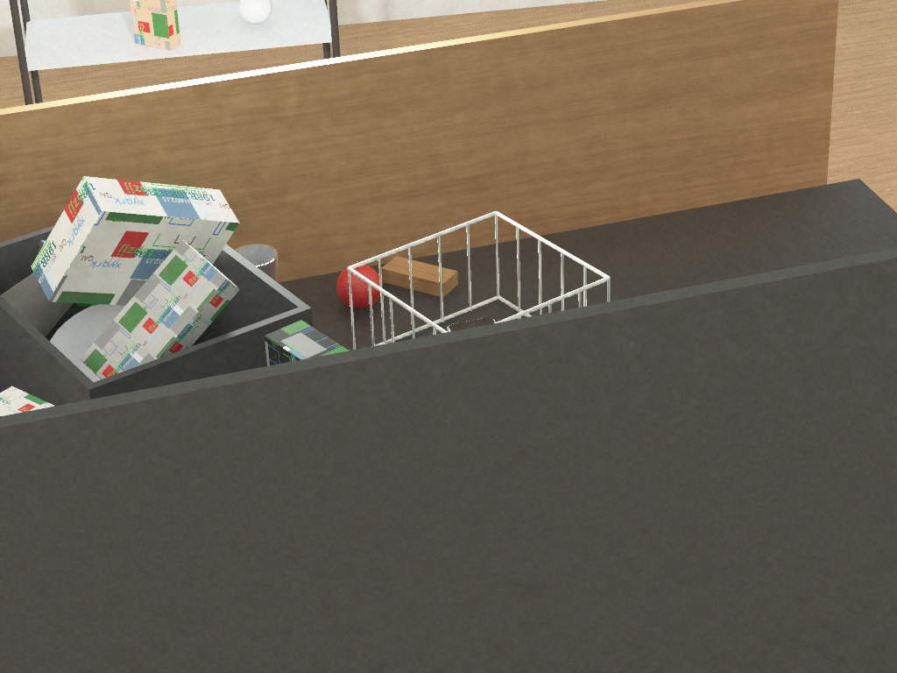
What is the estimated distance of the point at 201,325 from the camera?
2.459 metres

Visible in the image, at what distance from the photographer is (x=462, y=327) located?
2.872 m

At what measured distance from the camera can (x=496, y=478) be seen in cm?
215.6

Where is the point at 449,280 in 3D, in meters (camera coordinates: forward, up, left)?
(2.967, 0.080, -0.002)

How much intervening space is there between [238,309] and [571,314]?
2.280 ft

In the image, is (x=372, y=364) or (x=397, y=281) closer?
(x=372, y=364)

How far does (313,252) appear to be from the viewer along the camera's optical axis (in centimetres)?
316.2

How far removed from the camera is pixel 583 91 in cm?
316.4

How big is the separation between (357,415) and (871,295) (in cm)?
56.6

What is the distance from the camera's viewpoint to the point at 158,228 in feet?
8.322

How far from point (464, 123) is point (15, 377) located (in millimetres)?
872

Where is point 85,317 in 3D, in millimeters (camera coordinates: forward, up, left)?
(2673, 24, 471)

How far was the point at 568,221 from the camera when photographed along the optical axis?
3270mm

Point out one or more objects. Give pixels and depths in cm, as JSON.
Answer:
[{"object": "block", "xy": [420, 276], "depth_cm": 297.2}]

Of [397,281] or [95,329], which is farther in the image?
[397,281]

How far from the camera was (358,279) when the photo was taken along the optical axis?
114.48 inches

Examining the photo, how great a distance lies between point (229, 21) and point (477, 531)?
2548mm
